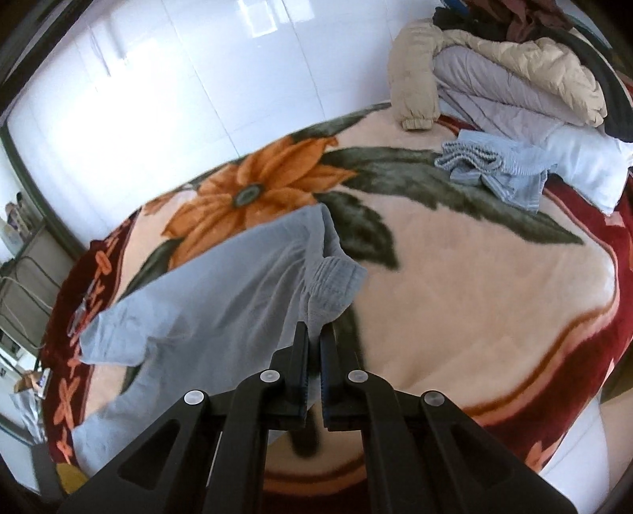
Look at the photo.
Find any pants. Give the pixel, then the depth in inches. (205, 285), 13.2 inches
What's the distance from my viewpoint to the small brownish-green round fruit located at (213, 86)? The camera can't see the small brownish-green round fruit from here.
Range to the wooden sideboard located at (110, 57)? I can't find the wooden sideboard in this picture.
